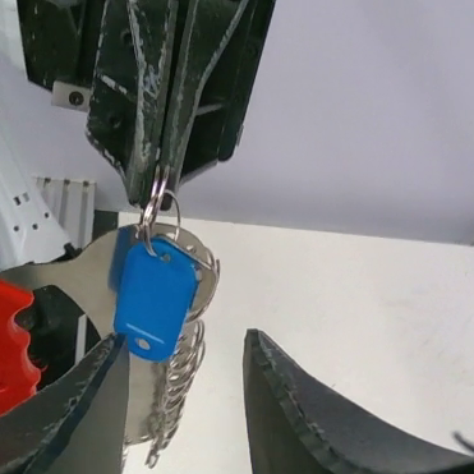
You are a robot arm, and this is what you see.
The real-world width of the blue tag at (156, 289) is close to 21 millimetres.
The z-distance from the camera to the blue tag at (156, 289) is 159 millimetres.
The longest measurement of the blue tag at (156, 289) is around 36 millimetres.
